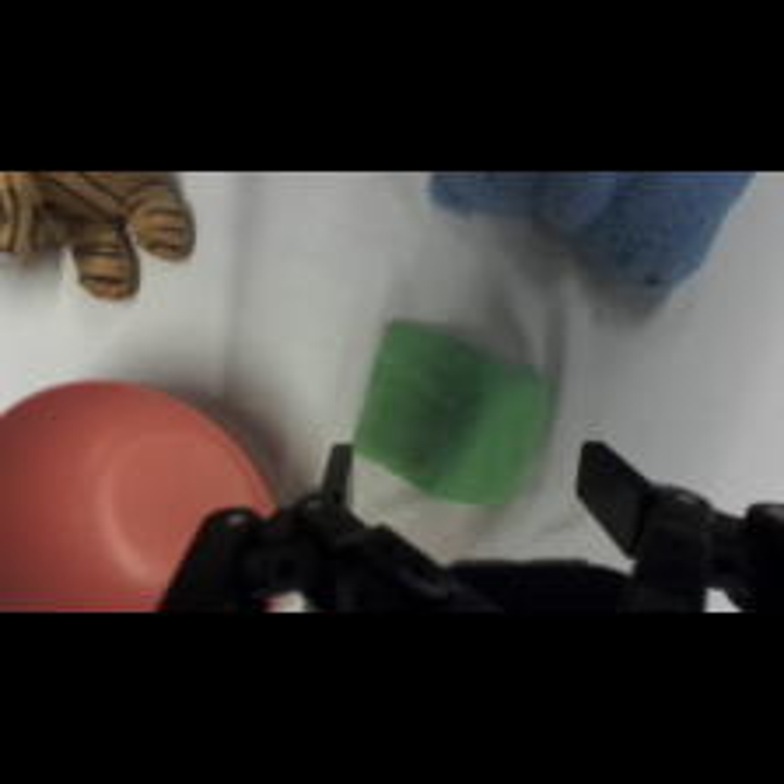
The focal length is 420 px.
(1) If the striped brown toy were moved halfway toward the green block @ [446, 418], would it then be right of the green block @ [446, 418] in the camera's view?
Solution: no
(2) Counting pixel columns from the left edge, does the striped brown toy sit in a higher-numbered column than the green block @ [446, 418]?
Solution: no
